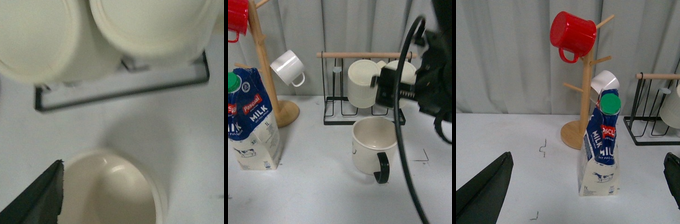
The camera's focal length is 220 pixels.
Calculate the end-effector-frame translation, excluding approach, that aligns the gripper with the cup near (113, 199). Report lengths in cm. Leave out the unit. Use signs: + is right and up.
[-1.4, -13.8]
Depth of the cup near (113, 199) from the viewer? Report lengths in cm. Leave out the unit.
24.7
